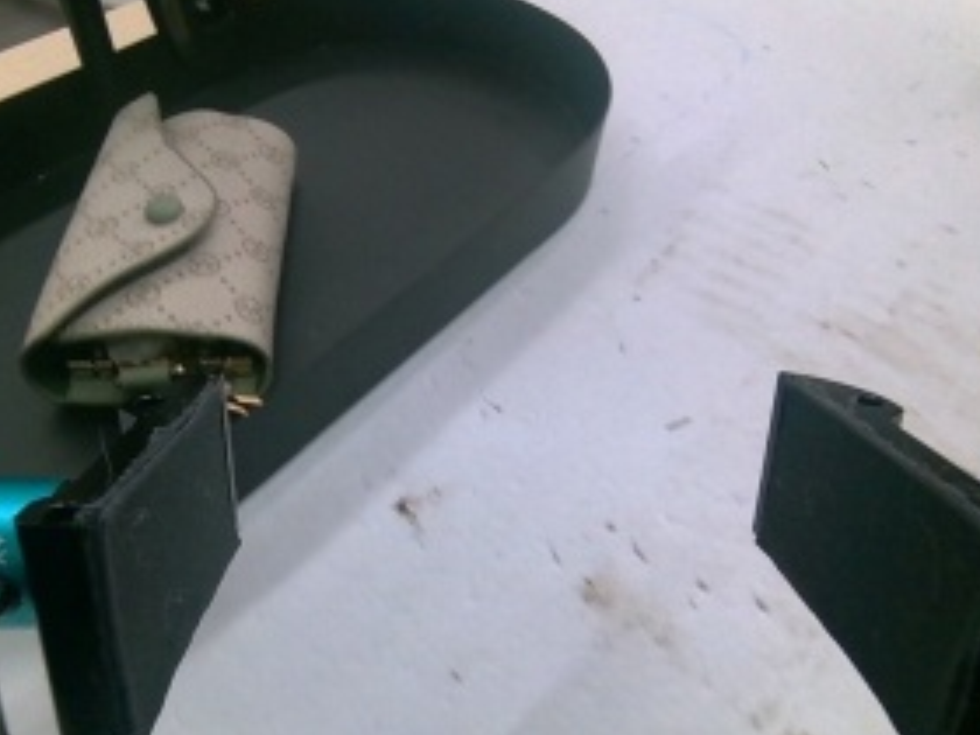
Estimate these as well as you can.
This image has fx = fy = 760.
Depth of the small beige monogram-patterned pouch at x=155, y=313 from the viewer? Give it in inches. 7.5in
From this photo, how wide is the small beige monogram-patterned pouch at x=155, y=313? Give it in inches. 2.3in
